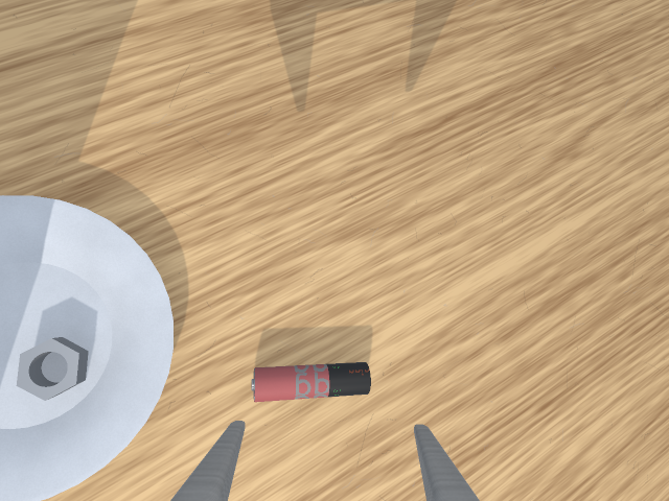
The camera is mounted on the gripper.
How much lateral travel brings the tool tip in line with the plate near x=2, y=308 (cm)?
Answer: Left by 16.9 centimetres.
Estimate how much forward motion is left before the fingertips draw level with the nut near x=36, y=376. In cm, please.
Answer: 6.1 centimetres.
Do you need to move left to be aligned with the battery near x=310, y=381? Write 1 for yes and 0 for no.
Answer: 1
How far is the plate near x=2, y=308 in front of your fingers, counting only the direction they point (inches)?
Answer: 3.1 inches.
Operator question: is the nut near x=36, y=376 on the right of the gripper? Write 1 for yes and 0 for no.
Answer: 0
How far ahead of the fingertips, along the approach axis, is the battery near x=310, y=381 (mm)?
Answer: 79 millimetres.
